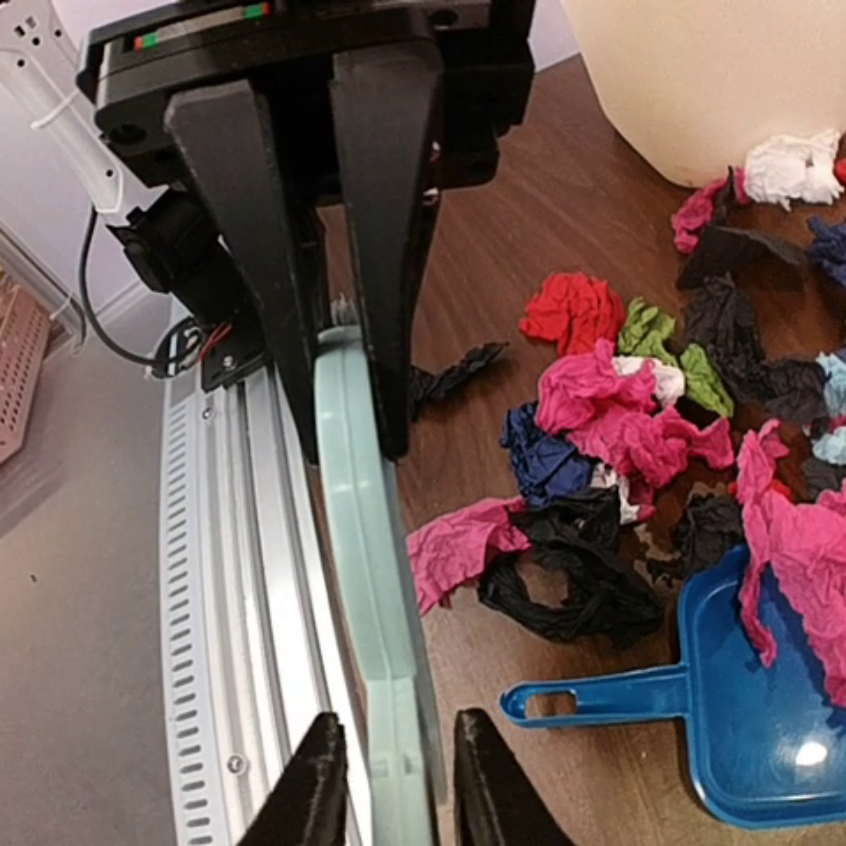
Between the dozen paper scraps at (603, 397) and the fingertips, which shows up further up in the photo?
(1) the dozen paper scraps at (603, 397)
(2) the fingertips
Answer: (1) the dozen paper scraps at (603, 397)
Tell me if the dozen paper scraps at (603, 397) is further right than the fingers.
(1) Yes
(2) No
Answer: (1) Yes
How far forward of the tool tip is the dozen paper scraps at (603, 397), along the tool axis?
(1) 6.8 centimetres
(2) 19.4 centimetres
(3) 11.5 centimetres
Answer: (2) 19.4 centimetres
